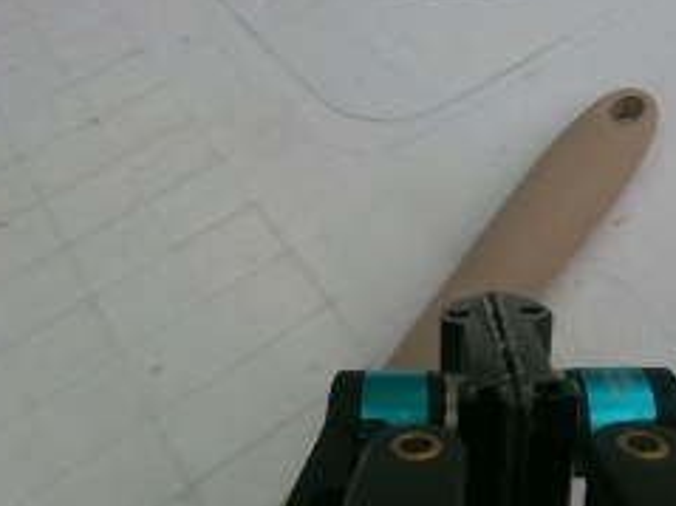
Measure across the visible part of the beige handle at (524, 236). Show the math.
Actual span ≈ 2.0 cm
Opposite edges: (496, 215), (561, 264)
Span in pixels = √((561 - 496)² + (264 - 215)²) = 81 px
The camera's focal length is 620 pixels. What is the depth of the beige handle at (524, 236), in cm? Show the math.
Distance = focal length × actual span / span in pixels = 620 × 2.0 / 81 = 15.3 cm
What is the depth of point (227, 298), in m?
0.152
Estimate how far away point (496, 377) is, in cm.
7.7
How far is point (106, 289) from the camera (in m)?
0.156
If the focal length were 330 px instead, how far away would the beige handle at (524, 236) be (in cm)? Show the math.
Distance = focal length × actual span / span in pixels = 330 × 2.0 / 81 = 8.1 cm
